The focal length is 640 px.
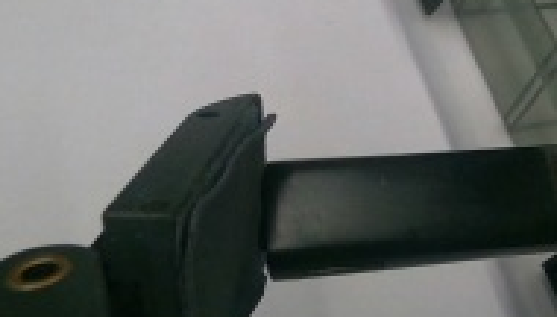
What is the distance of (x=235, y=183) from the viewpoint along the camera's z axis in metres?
0.08

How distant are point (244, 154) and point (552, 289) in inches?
5.05

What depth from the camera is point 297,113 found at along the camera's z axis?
0.628ft

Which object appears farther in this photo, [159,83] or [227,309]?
[159,83]

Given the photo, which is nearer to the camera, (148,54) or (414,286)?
(414,286)

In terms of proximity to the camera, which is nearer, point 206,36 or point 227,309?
point 227,309

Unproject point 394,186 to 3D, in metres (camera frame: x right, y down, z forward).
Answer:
(0.015, 0.004, 0.084)

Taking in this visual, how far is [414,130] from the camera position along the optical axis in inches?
7.58

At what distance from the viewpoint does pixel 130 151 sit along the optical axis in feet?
0.59

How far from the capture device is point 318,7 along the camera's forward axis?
0.21m

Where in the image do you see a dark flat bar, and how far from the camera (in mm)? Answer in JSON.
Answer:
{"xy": [449, 212], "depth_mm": 82}

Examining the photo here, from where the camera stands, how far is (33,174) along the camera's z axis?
6.92 inches

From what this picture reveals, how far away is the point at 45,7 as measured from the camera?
200mm

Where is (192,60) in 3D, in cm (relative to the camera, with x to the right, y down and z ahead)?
(-2.5, -3.0, 19.7)

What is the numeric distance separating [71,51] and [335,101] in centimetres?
7.7

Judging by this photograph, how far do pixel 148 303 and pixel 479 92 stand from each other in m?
0.16

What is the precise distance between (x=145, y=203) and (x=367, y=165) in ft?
0.10

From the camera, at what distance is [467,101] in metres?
0.20
